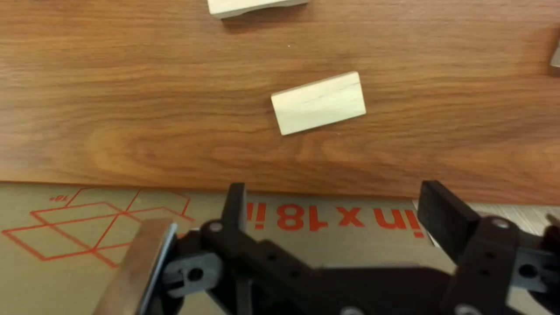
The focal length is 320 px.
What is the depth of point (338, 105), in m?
0.229
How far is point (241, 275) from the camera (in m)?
0.092
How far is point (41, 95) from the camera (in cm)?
25.3
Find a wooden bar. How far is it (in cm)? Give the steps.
Pixel: (319, 103)
Opposite edges: (275, 115), (362, 92)
Apparent size = √((362 − 275)² + (115 − 92)²) = 90 px
Physical size ≈ 6.3 cm
Distance = focal length × physical size / apparent size = 320 × 6.3 / 90 = 22.4 cm
